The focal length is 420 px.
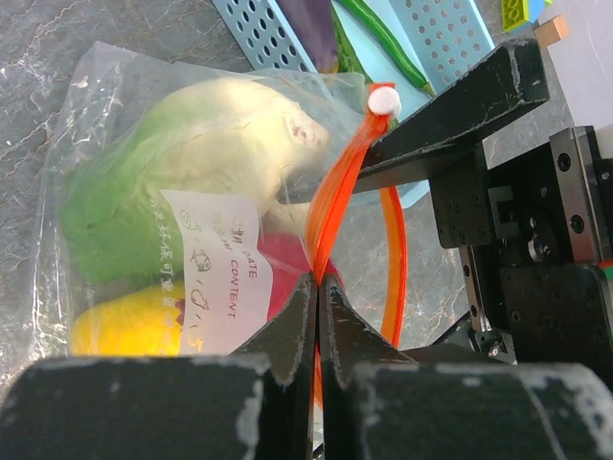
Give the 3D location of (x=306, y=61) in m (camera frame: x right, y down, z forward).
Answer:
(0.000, -0.126, 0.310)

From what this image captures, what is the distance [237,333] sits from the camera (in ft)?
0.59

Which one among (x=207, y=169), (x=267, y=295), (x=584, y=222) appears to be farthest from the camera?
(x=207, y=169)

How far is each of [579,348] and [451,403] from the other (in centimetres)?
12.1

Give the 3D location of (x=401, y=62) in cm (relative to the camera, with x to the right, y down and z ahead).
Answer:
(10.2, -17.9, 43.8)

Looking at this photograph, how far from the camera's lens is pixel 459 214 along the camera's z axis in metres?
0.19

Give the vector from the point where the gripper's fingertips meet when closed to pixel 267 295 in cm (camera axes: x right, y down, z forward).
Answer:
(-2.1, 0.9, 2.8)

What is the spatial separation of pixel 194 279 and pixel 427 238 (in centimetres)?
31.8

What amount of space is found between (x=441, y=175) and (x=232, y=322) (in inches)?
4.61

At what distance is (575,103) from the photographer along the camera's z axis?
612 mm

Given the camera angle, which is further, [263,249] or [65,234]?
[65,234]

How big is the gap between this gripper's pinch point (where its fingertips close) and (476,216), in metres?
0.07

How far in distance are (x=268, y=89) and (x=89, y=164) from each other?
0.530 ft

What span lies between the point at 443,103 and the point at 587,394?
0.13 metres

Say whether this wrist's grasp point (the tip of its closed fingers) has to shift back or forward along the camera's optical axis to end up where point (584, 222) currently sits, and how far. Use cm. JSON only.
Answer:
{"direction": "back", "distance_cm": 2.6}

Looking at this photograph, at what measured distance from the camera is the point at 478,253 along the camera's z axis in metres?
0.19

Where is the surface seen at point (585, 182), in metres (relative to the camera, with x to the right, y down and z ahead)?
(0.086, -0.015, 0.123)

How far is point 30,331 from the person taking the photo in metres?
0.28

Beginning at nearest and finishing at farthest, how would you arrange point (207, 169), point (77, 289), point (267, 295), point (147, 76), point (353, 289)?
point (267, 295) → point (207, 169) → point (77, 289) → point (147, 76) → point (353, 289)

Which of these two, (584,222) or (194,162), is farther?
(194,162)

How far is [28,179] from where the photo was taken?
0.28 metres

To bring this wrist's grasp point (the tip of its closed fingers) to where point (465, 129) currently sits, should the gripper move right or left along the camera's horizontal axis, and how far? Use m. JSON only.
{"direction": "right", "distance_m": 0.049}

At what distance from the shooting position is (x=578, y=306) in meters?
0.12

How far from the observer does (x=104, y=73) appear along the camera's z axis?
12.28 inches

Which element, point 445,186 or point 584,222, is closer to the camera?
point 584,222

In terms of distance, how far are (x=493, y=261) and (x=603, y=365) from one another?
76 millimetres

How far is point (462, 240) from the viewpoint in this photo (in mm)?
187
